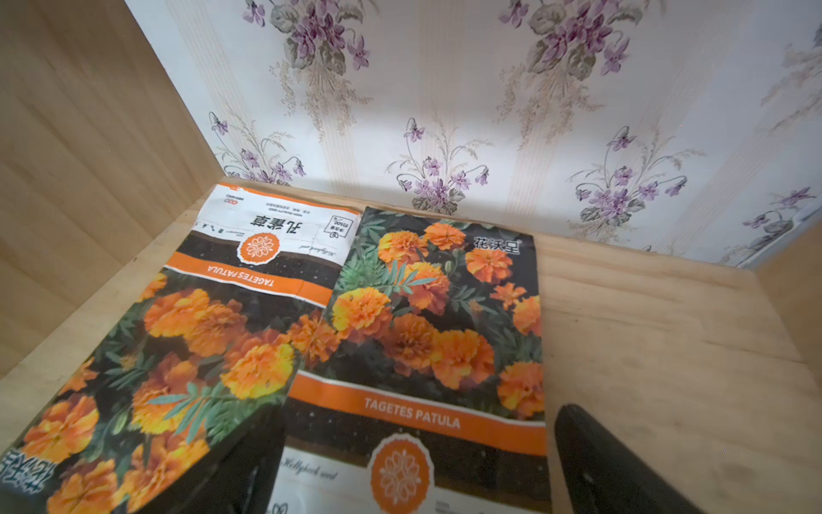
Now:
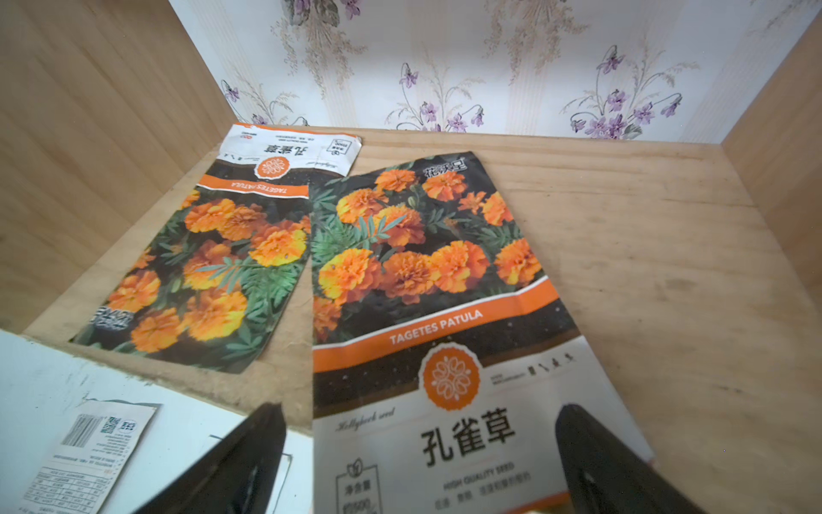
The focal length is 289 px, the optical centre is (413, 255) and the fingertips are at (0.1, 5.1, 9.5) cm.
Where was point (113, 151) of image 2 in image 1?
[61, 225]
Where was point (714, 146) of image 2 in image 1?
[746, 271]
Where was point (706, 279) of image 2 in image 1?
[766, 468]
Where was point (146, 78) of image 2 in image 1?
[114, 134]
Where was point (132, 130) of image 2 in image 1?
[89, 197]
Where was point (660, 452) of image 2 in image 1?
out of view
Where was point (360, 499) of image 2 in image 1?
out of view
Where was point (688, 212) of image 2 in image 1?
[732, 361]
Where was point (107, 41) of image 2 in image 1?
[68, 98]
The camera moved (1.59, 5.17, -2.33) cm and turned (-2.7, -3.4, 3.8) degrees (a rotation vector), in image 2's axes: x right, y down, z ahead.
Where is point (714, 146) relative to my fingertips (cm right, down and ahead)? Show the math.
In image 1: (746, 271)
Lens distortion: small, but non-square pixels can throw off triangulation
Depth by eye ≈ 17.7 cm
Right of the camera ≈ 18.5 cm
Down from the camera ≈ -6.3 cm
Offset = (right, down, depth) - fingertips = (18.5, -6.3, 17.7) - (0.1, 5.1, 9.5) = (18.4, -11.4, 8.2) cm
Would closing now pinch that exact spot? no
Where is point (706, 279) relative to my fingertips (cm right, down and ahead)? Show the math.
In image 1: (766, 468)
Lens distortion: small
With the camera's turn undone = (766, 468) rotated by (2.7, 3.4, -3.8) degrees = (813, 438)
Parallax in y = 438 - 279 = 159 px
Pixels from centre = 438 - 255 = 183 px
Depth = (focal length * move down - pixels from centre * move ahead) / parallax = (289 * 5.17 - 183 * (-2.33)) / 159 = (1494.13 - (-426.39)) / 159 = 1920.52 / 159 = 12.1 cm
Right of the camera = (x - centre x) * depth / focal length = (706 - 413) * 12.1 / 289 = 12.3 cm
Down from the camera = (y - centre y) * depth / focal length = (279 - 255) * 12.1 / 289 = 1.0 cm
Offset = (right, down, depth) - fingertips = (12.3, 1.0, 12.1) - (0.1, 5.1, 9.5) = (12.2, -4.1, 2.6) cm
Would closing now pinch that exact spot? no
